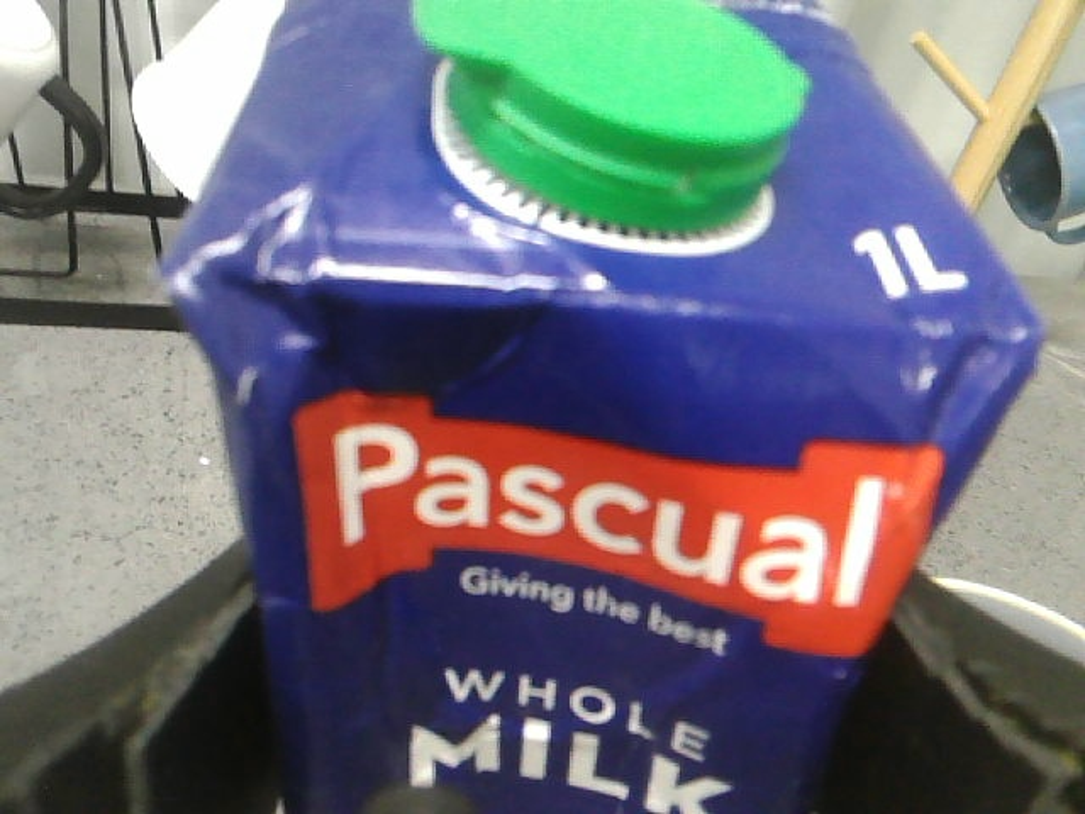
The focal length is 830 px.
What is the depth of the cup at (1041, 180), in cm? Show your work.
Actual size ≈ 6.8 cm
Edge pixels: (1041, 99), (1041, 229)
Size in the image = 229 - 99 = 130 px
Depth = focal length × actual size / size in the image = 830 × 6.8 / 130 = 43.4 cm
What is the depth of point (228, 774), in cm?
8.0
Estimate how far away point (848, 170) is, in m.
0.069
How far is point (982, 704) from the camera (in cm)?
6.7
